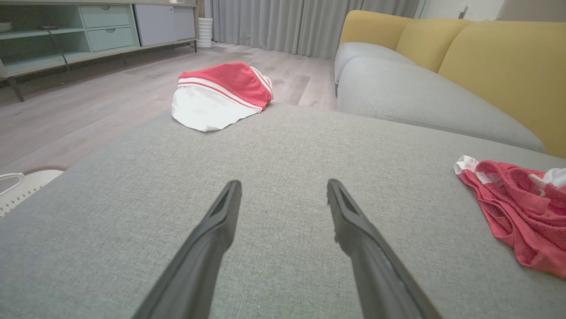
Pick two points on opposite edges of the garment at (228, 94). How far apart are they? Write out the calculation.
True span: about 19.6 cm
Edges: (172, 107), (271, 85)
Span in pixels = sqrt((271 - 172)^2 + (107 - 85)^2) = 101 px
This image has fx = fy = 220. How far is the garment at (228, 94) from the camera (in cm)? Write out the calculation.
Distance = focal length * true span / span in pixels = 220 * 19.6 / 101 = 42.7 cm
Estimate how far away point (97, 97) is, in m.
1.283
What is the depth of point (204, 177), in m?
0.244
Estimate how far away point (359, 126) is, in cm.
39.4
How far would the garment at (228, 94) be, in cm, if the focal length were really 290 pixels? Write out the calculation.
Distance = focal length * true span / span in pixels = 290 * 19.6 / 101 = 56.3 cm
